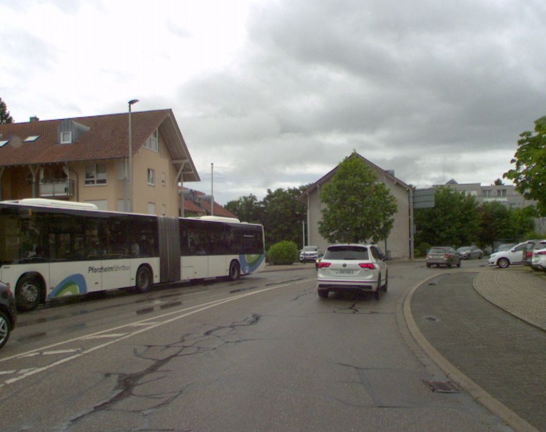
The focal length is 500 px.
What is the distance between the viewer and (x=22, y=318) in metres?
8.10

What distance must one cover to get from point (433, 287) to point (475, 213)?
163 ft

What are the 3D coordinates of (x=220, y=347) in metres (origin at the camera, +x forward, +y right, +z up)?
(7.62, -0.85, -2.00)

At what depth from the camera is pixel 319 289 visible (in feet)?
47.5

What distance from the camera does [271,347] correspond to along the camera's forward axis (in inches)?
299

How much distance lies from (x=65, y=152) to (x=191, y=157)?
41.4ft

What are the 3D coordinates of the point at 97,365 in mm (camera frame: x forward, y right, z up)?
(6446, -2342, -1955)

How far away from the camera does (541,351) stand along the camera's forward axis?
7.25 metres

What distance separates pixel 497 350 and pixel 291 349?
2.97m

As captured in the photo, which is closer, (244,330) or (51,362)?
(51,362)

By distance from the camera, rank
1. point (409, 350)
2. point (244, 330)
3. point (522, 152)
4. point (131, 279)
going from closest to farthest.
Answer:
point (409, 350)
point (244, 330)
point (131, 279)
point (522, 152)

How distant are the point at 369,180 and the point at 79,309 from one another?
1577 inches

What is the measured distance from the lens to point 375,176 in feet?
164

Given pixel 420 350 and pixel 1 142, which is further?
pixel 1 142

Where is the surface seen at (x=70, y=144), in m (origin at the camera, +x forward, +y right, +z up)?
(39.40, -16.20, 5.55)

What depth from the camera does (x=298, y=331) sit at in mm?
9252

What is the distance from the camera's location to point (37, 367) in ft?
20.8

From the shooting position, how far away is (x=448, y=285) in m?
19.8

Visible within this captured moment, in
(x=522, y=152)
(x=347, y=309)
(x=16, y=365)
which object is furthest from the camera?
(x=522, y=152)

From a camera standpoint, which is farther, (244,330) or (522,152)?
(522,152)

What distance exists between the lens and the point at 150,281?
1798cm

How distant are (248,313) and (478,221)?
193 feet

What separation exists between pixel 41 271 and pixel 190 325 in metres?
5.67
